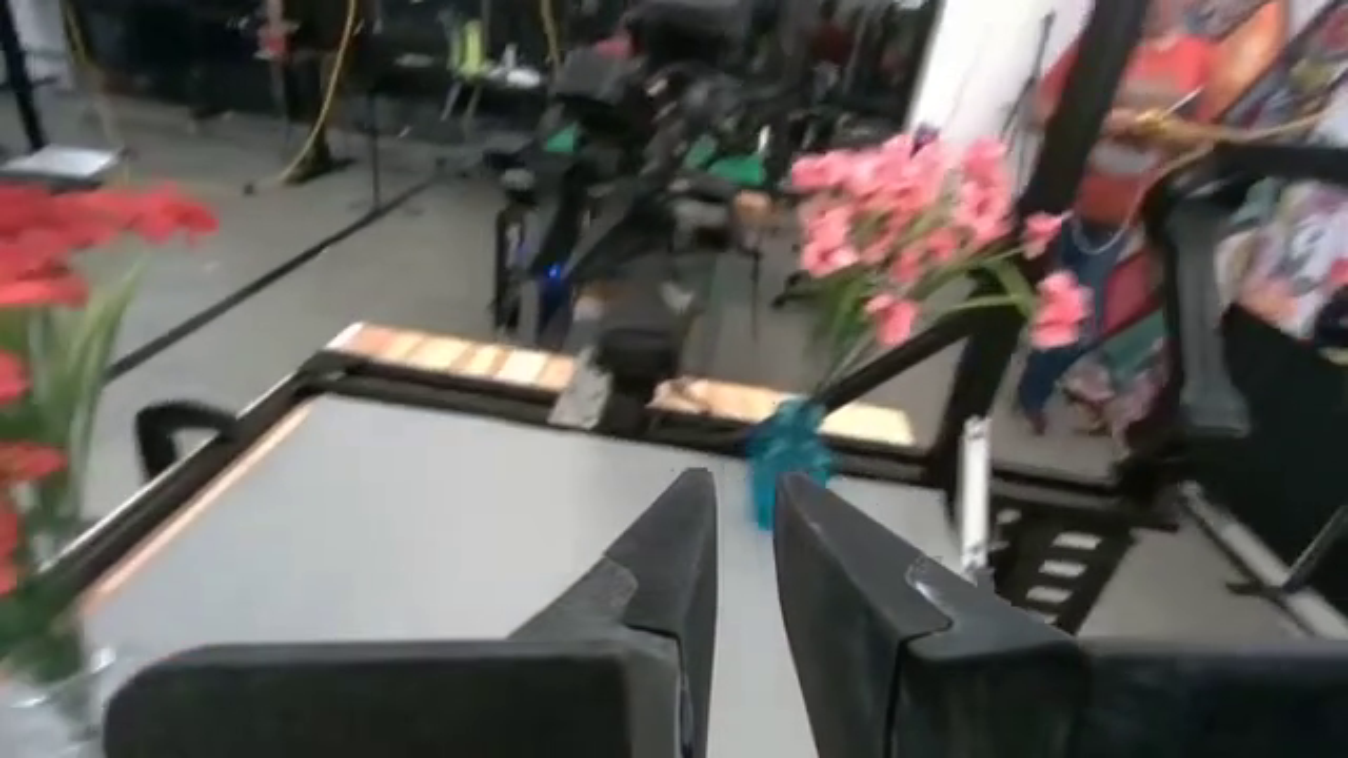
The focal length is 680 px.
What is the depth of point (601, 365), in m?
0.740
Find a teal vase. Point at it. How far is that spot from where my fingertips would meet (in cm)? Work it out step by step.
Where the fingertips would meet: at (744, 505), depth ≈ 11.0 cm
Teal vase: at (784, 455), depth ≈ 64.2 cm
Forward = object depth − fingertip depth = 64.2 − 11.0 = 53.2 cm
Right of the fingertips ≈ 8.7 cm
Down from the fingertips ≈ 4.7 cm
Distance = √(forward² + right² + down²) = √(53.2² + 8.7² + 4.7²) = 54.1 cm
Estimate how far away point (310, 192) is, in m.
4.119
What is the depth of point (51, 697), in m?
0.338
